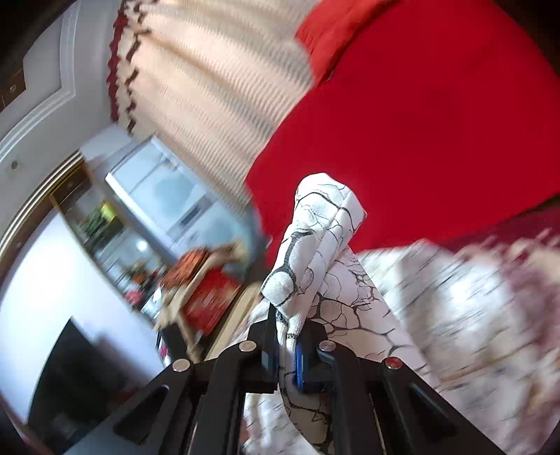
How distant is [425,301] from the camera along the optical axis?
200 millimetres

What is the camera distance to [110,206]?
135.5 centimetres

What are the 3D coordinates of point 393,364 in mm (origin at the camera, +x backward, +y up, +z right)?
(-64, -44, 41)

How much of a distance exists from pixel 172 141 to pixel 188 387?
1677 mm

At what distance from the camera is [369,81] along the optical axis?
365mm

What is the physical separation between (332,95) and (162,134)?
1.404 meters

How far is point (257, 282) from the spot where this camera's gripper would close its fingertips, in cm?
89.2

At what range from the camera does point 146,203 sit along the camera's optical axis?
4.025ft

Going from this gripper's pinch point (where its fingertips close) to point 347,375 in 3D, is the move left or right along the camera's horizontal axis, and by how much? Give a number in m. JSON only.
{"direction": "right", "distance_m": 0.020}

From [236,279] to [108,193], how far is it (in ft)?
4.476

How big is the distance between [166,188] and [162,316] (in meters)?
0.883

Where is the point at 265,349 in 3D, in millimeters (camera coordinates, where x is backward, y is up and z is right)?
(-81, -43, -7)

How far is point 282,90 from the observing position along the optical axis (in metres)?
0.743

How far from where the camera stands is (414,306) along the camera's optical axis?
21.3 centimetres

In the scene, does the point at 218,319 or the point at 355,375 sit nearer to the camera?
the point at 355,375

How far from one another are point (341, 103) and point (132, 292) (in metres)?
1.753

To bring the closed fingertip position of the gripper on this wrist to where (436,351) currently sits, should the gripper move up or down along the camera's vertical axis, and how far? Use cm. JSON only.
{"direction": "down", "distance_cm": 6.4}

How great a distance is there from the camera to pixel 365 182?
47.3 centimetres

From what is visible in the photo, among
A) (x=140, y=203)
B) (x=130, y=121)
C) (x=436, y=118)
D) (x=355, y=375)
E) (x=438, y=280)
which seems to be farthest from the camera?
(x=130, y=121)

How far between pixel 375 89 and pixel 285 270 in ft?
1.647

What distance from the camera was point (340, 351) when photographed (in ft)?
0.247

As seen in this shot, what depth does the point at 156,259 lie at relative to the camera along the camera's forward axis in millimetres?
1521

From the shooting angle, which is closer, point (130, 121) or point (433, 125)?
point (433, 125)

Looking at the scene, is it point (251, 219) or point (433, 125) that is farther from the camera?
point (251, 219)

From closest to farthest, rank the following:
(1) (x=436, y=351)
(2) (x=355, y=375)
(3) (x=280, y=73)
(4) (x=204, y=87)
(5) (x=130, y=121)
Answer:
(2) (x=355, y=375) → (1) (x=436, y=351) → (3) (x=280, y=73) → (4) (x=204, y=87) → (5) (x=130, y=121)

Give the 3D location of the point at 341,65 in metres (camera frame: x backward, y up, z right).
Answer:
(-0.402, 0.479, 0.153)

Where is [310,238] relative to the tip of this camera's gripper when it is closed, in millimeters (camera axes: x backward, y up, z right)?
(12, 41, 13)
